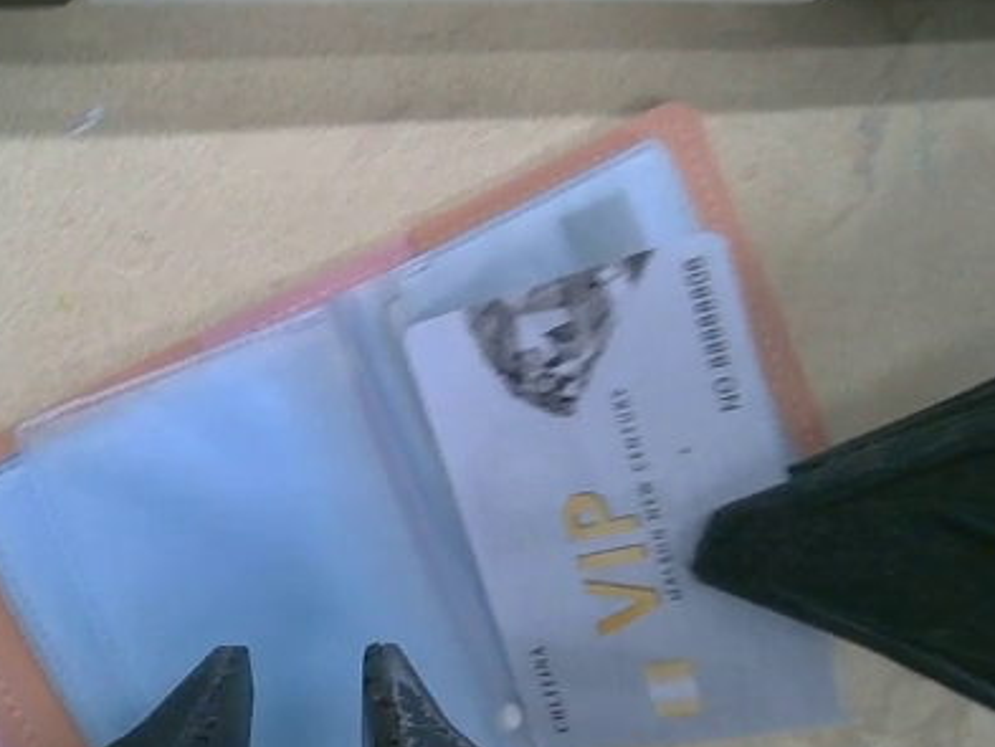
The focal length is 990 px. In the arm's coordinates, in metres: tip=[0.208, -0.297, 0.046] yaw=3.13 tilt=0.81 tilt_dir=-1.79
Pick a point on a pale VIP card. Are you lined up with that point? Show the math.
Pale VIP card: pixel (596, 398)
Spot straight below the gripper: (276, 633)
Offset right in the image ≈ 0.052 m
Offset up in the image ≈ 0.042 m
Image right, in the arm's axes = (cos(yaw), sin(yaw)) = (cos(3.13), sin(3.13)) = (-1.000, 0.012)
Image up, in the arm's axes = (-sin(yaw), cos(yaw)) = (-0.012, -1.000)
Move = offset right × image right + offset up × image up = 0.052 × (-1.000, 0.012) + 0.042 × (-0.012, -1.000) = (-0.053, -0.041) m
Target = tip + move = (0.208, -0.297) + (-0.053, -0.041) = (0.155, -0.338) m
Length of the move = √((-0.053)² + (-0.041)²) = 0.067 m
Lined up (within 0.02 m)? 0.067 ≥ 0.02, so no
